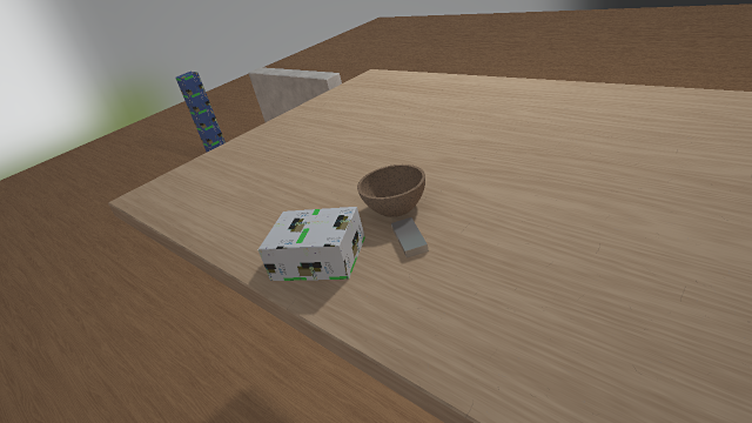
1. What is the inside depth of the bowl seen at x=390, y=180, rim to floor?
about 3 centimetres
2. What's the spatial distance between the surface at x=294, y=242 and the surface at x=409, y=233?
about 14 centimetres
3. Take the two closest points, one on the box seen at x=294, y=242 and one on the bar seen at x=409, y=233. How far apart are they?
about 4 centimetres
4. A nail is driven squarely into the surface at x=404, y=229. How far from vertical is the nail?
about 0 deg
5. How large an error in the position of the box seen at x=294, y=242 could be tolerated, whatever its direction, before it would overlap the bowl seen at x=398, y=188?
about 3 centimetres
